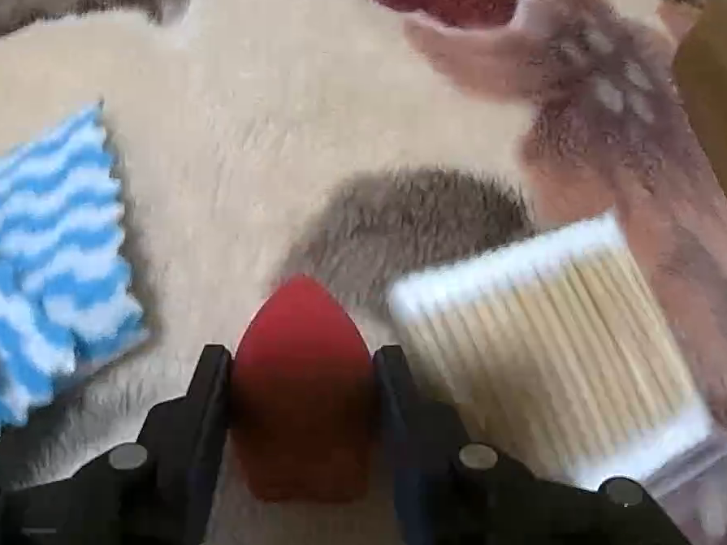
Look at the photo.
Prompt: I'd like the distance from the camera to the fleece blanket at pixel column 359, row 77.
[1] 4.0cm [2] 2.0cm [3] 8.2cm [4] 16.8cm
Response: 4

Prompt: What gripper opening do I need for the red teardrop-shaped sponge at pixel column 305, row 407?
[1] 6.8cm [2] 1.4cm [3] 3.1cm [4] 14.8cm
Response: 3

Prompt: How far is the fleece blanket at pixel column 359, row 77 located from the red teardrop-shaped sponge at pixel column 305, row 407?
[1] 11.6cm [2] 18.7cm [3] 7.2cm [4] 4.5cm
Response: 1

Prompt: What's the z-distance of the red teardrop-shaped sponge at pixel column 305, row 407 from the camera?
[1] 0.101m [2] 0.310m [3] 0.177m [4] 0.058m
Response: 1

